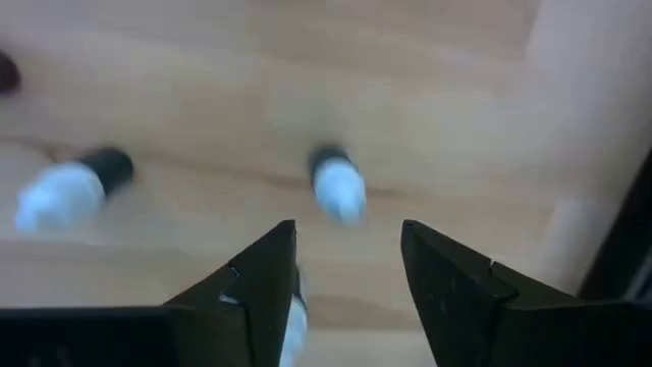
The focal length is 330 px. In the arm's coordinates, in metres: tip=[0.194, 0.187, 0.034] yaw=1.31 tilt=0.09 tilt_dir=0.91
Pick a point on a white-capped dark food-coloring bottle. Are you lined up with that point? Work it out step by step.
White-capped dark food-coloring bottle: at (334, 186)
Going straight down, the gripper lands at: (353, 227)
Offset right in the image ≈ -0.006 m
Offset up in the image ≈ 0.014 m
Image right, in the arm's axes = (cos(yaw), sin(yaw)) = (cos(1.31), sin(1.31)) = (0.258, 0.966)
Image up, in the arm's axes = (-sin(yaw), cos(yaw)) = (-0.966, 0.258)
Move = offset right · image right + offset up · image up = -0.006 · (0.258, 0.966) + 0.014 · (-0.966, 0.258) = (-0.015, -0.002) m
Target = tip + move = (0.194, 0.187) + (-0.015, -0.002) = (0.179, 0.185) m
Distance to move = √((-0.015)² + (-0.002)²) = 0.015 m
Lined up (within 0.02 m)? 0.015 < 0.02, so yes
